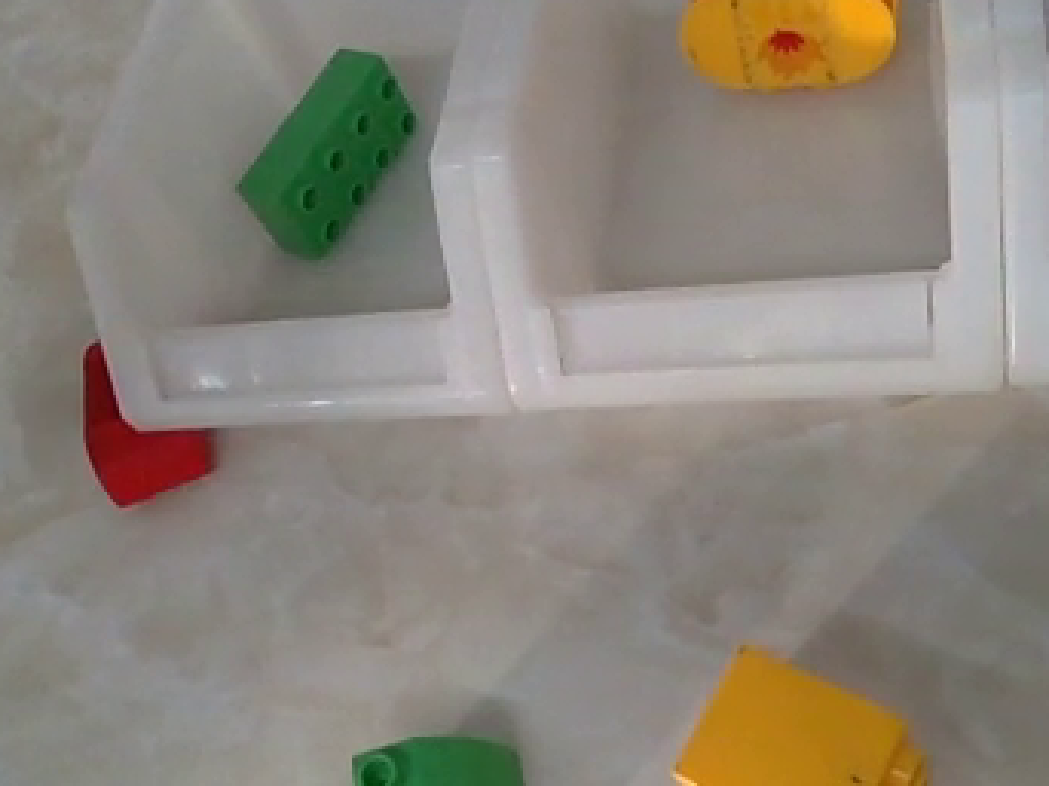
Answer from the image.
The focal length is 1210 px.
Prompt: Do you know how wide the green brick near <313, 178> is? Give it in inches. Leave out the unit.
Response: 1.3

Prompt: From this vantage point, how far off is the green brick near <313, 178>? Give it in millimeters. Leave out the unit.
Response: 383

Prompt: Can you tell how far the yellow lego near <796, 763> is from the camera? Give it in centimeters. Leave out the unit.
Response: 24.2

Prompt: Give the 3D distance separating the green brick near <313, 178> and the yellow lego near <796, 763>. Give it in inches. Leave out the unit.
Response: 9.4

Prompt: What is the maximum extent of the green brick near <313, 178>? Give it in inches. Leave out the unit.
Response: 2.6

